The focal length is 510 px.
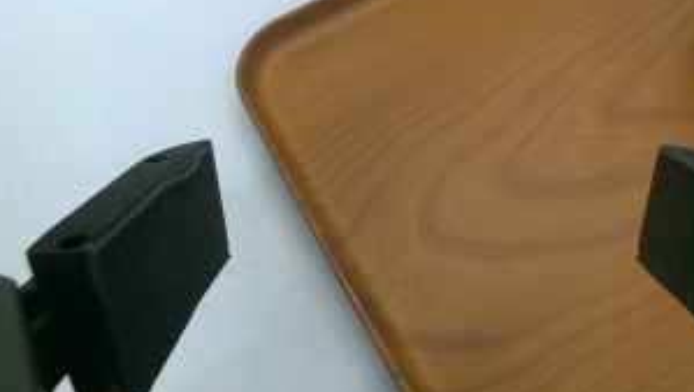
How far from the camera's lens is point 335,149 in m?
0.216

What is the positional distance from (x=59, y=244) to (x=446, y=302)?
0.136 m

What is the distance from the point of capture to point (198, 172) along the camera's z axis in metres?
0.094

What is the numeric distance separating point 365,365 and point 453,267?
0.047m

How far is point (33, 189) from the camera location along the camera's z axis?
238 millimetres

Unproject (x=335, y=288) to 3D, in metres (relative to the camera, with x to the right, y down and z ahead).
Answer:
(-0.004, 0.035, 0.192)

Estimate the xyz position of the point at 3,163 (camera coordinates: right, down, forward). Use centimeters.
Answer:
(-15.7, -1.5, 24.7)

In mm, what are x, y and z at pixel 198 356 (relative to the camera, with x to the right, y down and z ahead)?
(-53, 58, 190)

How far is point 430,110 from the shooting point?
0.216 metres

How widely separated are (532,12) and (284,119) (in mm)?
128

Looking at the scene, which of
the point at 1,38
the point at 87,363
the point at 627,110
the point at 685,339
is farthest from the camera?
the point at 1,38

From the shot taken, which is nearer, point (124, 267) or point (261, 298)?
point (124, 267)

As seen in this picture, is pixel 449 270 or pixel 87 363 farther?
pixel 449 270

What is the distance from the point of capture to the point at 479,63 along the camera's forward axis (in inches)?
8.74

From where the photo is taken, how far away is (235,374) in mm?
185

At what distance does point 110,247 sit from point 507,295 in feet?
0.464

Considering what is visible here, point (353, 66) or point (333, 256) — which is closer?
point (333, 256)

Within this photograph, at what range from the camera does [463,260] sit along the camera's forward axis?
0.608 feet

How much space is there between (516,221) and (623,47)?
0.100 m

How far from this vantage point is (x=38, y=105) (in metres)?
0.260

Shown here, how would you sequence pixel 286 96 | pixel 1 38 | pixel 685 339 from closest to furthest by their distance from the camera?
pixel 685 339 < pixel 286 96 < pixel 1 38

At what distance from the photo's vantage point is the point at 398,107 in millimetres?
220
